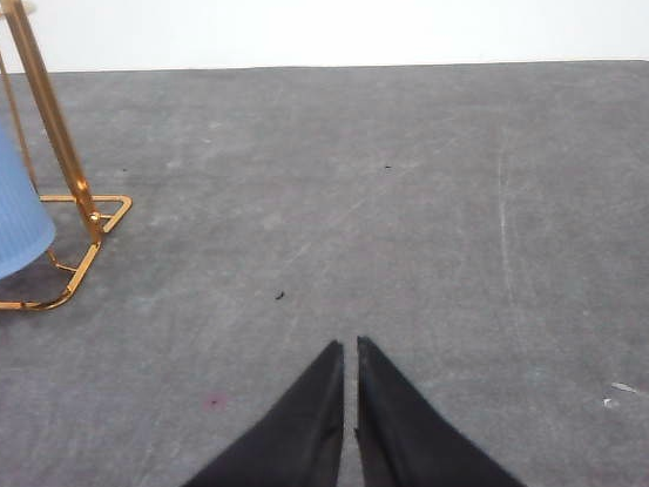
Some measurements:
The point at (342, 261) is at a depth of 13.4 inches.
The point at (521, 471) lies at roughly 8.6 inches from the camera.
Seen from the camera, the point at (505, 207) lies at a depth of 15.1 inches.
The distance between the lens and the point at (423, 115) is 21.1 inches.
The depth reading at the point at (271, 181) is 17.1 inches.
